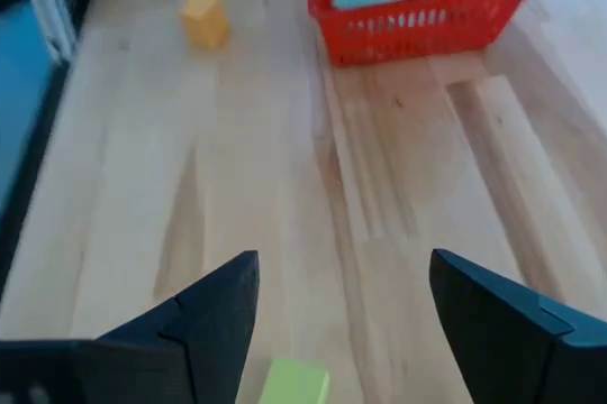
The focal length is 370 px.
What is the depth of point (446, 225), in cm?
22.3
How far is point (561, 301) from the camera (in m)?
0.196
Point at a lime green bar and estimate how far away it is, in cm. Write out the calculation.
Pixel: (298, 382)
Endpoints: (265, 381), (328, 381)
Size in pixels = 328 - 265 = 63 px
True size ~ 3.3 cm
Distance from the camera = focal length * true size / size in pixels = 370 * 3.3 / 63 = 19.4 cm
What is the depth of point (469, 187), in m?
0.233
